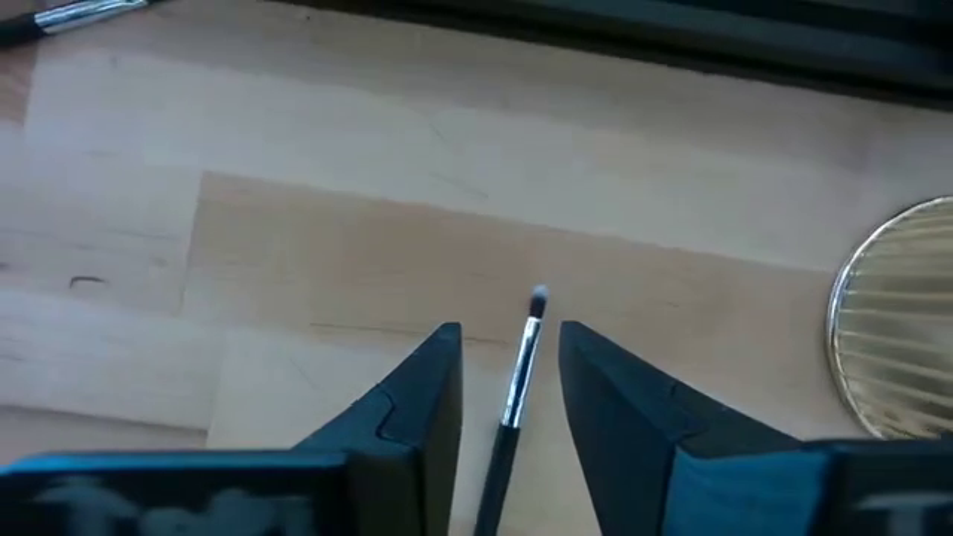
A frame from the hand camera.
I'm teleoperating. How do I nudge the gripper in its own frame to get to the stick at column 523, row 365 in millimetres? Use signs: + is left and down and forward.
[-3, +16, +17]
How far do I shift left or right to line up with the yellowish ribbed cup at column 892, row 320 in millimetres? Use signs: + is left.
-97
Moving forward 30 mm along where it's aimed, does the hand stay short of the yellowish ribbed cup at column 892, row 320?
no
